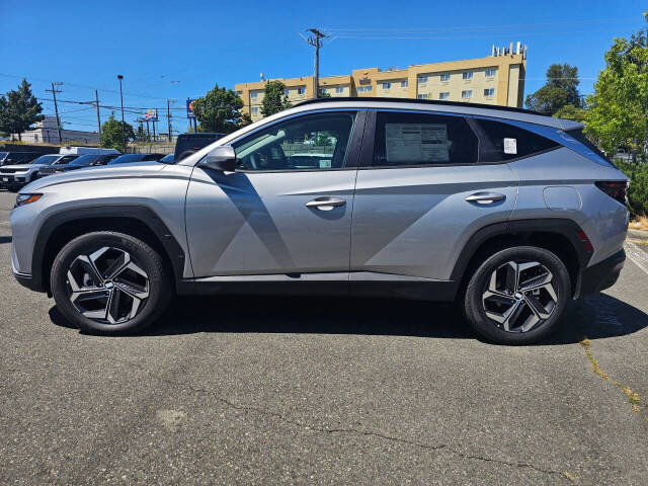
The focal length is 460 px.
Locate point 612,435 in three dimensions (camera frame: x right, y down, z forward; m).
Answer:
(1.50, 1.00, 2.40)

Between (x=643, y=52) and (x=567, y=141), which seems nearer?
(x=567, y=141)

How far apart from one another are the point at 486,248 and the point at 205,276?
2147mm

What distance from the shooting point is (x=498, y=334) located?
11.5 ft

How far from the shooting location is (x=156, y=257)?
3.43 metres

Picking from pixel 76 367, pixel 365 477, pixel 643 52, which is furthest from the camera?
pixel 643 52

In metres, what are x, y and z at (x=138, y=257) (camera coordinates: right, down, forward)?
(-1.39, 0.11, 3.44)

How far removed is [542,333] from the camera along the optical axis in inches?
138

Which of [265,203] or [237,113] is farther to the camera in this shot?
[237,113]

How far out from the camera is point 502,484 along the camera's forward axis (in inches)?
79.6

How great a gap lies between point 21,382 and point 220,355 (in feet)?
3.93

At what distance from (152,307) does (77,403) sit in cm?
99

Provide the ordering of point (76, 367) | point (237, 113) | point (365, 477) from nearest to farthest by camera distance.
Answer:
1. point (365, 477)
2. point (76, 367)
3. point (237, 113)

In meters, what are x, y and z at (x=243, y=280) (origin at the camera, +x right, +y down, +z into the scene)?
(-0.60, 0.28, 3.44)

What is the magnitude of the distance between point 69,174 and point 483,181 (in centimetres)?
315

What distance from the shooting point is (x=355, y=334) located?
12.1ft

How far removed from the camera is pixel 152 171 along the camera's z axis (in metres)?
3.47

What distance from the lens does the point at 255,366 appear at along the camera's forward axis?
310 centimetres

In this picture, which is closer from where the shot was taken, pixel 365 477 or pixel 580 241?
pixel 365 477

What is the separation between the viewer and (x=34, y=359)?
10.3 ft

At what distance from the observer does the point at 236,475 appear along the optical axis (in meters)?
2.05

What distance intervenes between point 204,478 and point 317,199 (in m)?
1.93

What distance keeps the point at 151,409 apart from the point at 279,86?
185 ft
